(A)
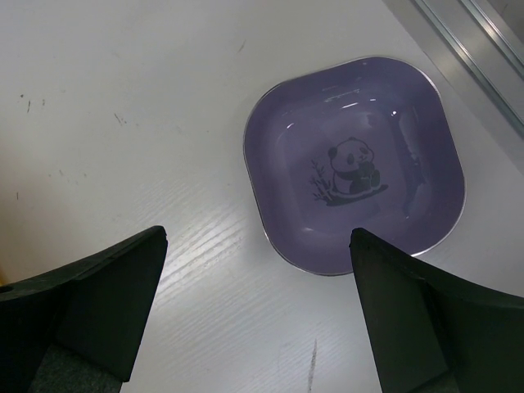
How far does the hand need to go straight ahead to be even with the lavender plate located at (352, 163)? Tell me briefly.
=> That'd be 10.3 cm.
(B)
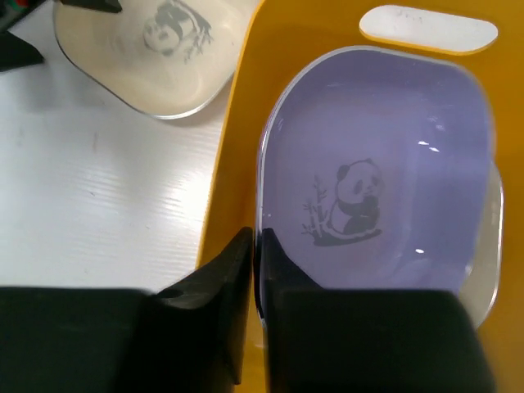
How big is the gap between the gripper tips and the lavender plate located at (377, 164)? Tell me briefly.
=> It measures 9.6 cm.
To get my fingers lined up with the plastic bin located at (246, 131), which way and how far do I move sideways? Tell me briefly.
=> 0.8 cm to the left, roughly.
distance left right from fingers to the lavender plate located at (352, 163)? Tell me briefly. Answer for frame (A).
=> Roughly 7.2 cm to the right.
